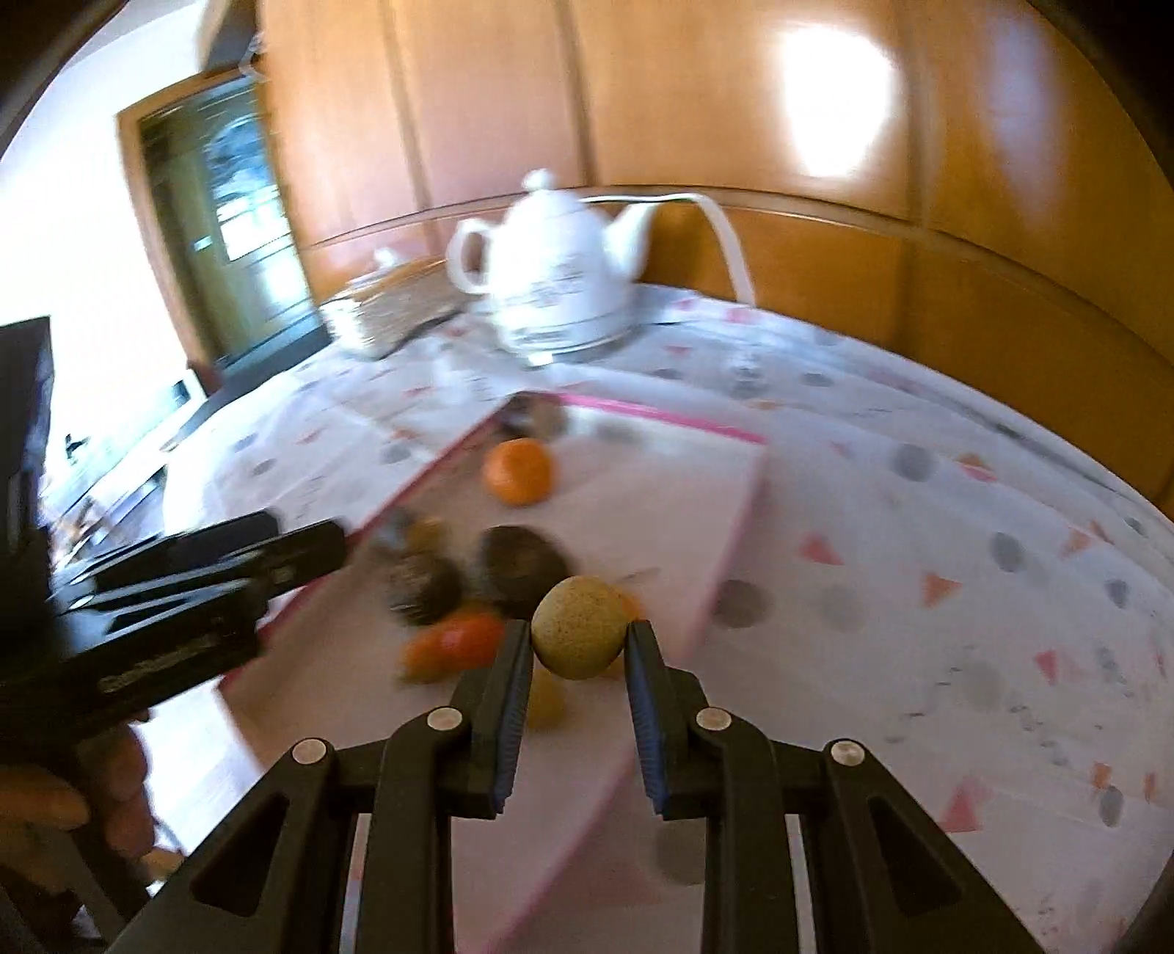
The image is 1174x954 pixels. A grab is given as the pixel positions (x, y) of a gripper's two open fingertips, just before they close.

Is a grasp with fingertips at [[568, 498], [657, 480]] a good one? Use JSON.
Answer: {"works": false, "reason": "misses"}

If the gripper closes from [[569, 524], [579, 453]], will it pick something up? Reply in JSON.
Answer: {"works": false, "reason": "misses"}

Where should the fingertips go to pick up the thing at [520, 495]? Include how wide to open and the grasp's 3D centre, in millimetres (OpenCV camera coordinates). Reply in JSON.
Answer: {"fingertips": [[482, 498], [568, 481]], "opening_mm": 54, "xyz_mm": [-32, -13, 276]}

